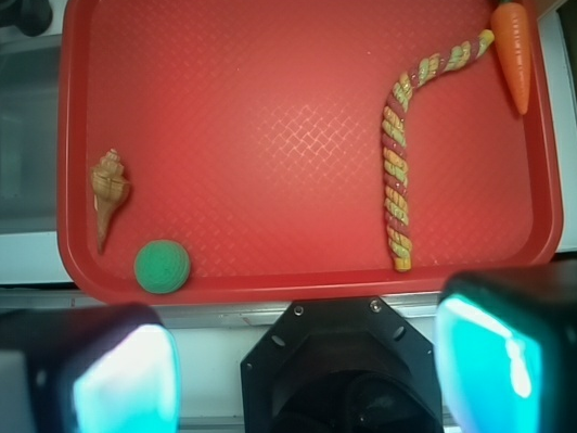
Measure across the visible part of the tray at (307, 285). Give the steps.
Physical size ≈ 39.8 cm
Edges: (58, 134), (548, 105)
Size in pixels = √((548 − 58)² + (134 − 105)²) = 491 px
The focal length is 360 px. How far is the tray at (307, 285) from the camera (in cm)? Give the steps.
Distance = focal length × physical size / size in pixels = 360 × 39.8 / 491 = 29.2 cm
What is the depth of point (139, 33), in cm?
29.7
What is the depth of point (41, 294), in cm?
28.1
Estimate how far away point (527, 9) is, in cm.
28.9
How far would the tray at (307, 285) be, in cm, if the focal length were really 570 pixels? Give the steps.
Distance = focal length × physical size / size in pixels = 570 × 39.8 / 491 = 46.2 cm
